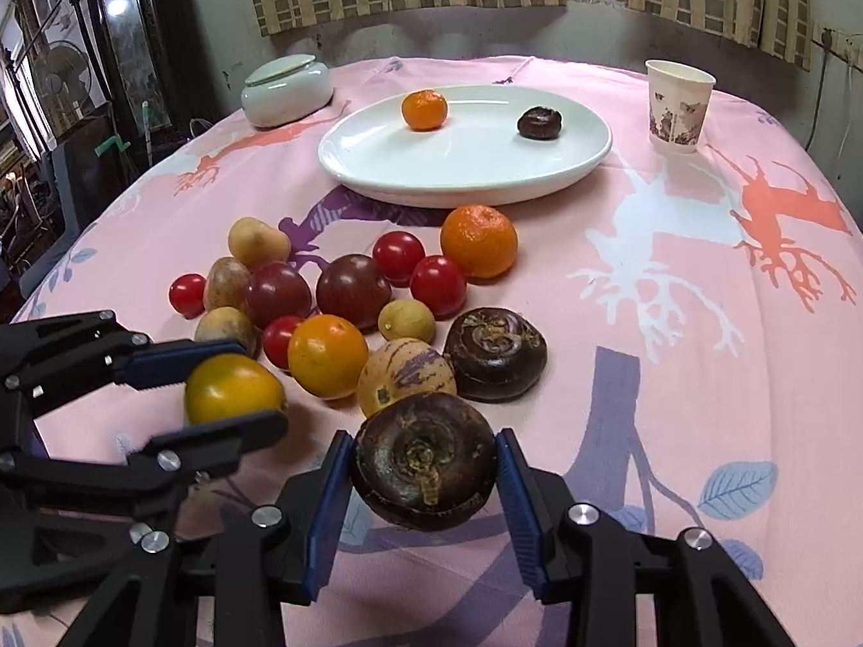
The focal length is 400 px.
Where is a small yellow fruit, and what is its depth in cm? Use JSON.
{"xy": [401, 318], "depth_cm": 18.9}
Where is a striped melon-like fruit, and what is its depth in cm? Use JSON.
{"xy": [405, 368], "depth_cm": 14.9}
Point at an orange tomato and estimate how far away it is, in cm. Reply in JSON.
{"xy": [326, 345], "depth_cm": 16.4}
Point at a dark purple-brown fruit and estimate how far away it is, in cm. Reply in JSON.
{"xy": [423, 467], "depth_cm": 10.3}
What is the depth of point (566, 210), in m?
0.258
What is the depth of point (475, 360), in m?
0.166
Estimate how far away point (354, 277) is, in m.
0.195
